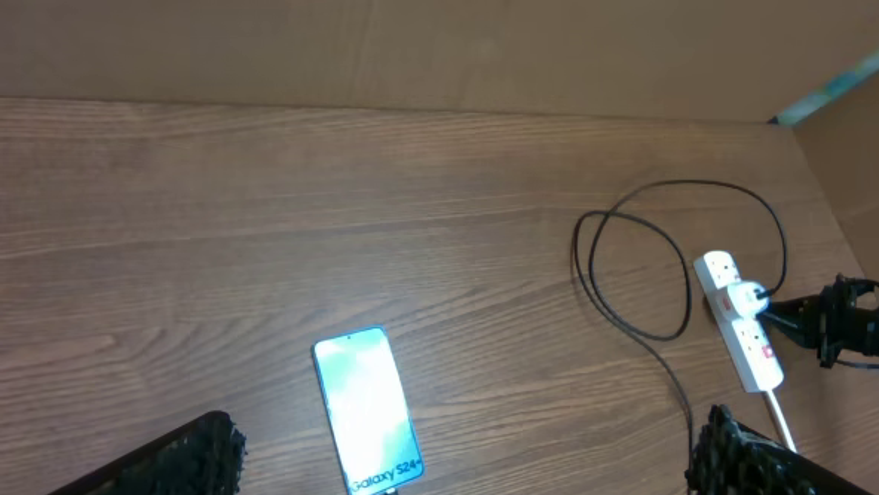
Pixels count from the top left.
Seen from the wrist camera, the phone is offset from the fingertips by 10.9 centimeters to the left.
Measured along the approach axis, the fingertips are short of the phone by 29.8 centimeters.
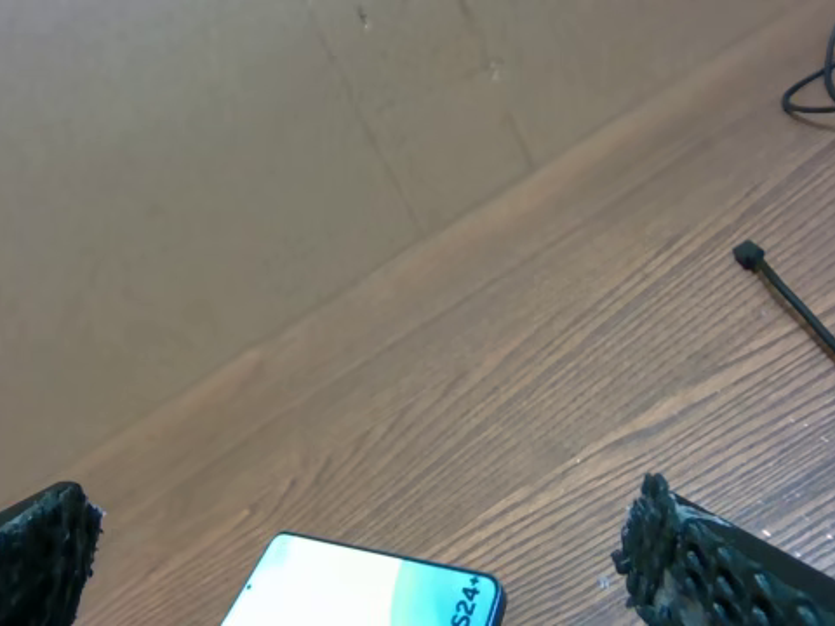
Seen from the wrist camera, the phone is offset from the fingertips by 2.4 centimeters to the left.
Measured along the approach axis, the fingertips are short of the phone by 13.9 centimeters.
